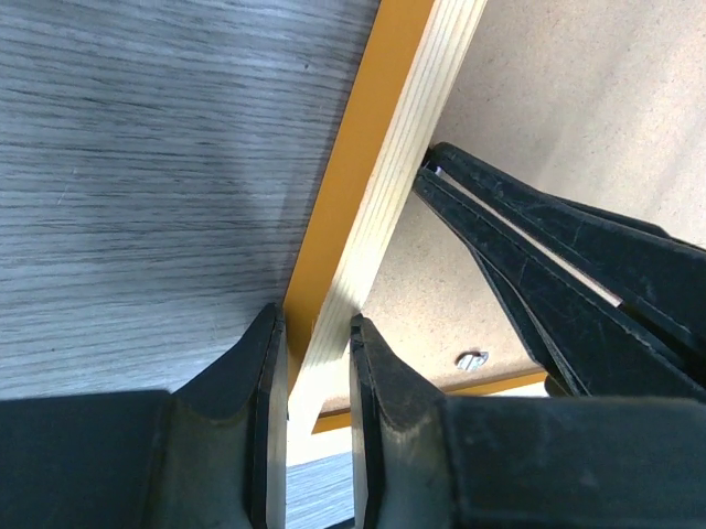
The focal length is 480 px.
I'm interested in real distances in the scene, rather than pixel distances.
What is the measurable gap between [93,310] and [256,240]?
0.148 feet

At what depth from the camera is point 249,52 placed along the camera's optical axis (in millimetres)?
105

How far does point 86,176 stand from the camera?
0.100m

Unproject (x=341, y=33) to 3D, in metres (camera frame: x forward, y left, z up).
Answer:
(0.114, 0.003, 0.056)

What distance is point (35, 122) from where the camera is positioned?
90 millimetres

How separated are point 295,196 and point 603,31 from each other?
0.401ft

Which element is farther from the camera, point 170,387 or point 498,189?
point 170,387

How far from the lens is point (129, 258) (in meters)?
0.115

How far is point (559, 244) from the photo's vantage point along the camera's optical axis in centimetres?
10.9

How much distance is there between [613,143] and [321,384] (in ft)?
0.516

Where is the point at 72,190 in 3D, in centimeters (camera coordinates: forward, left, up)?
(10.0, 6.1, 1.6)

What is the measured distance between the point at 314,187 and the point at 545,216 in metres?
0.060

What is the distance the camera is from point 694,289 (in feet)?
0.309

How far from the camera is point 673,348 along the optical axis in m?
0.097

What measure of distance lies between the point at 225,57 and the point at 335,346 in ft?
0.275

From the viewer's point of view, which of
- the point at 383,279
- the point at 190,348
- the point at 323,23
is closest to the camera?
the point at 323,23

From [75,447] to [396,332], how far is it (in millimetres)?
154

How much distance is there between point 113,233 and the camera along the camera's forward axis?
0.109 meters

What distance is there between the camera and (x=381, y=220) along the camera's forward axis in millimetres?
128

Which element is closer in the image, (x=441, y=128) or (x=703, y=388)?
(x=703, y=388)

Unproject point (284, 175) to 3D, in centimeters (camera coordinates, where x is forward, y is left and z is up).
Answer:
(12.6, 1.8, 2.4)

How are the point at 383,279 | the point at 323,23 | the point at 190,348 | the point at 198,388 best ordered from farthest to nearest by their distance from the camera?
1. the point at 383,279
2. the point at 190,348
3. the point at 323,23
4. the point at 198,388
